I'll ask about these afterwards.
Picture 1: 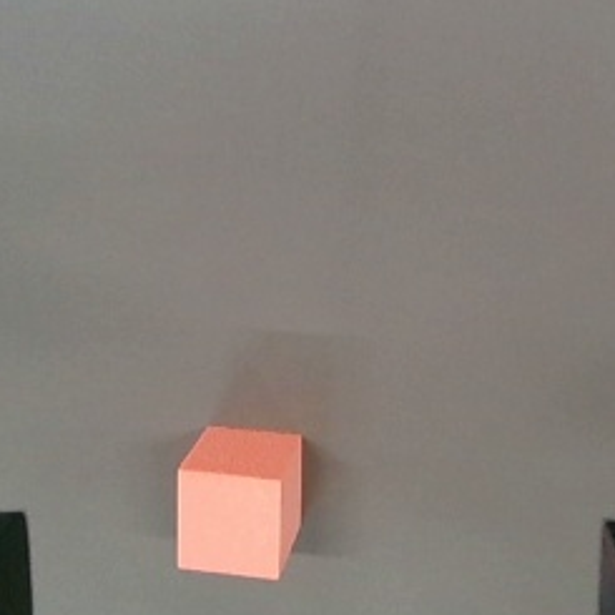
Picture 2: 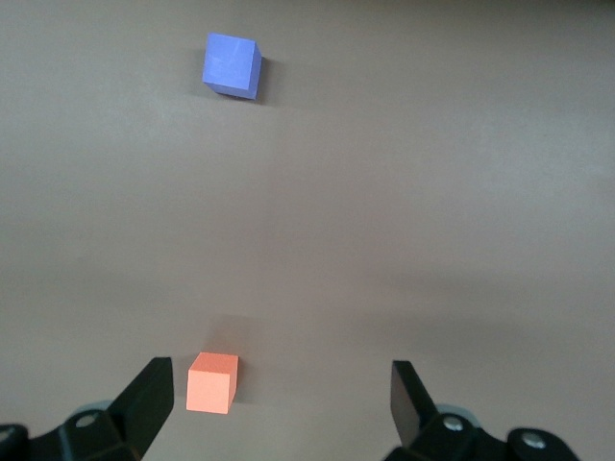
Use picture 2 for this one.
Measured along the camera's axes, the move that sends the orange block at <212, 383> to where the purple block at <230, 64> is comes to 4.1 cm to the right, 42.6 cm up and 6.9 cm back.
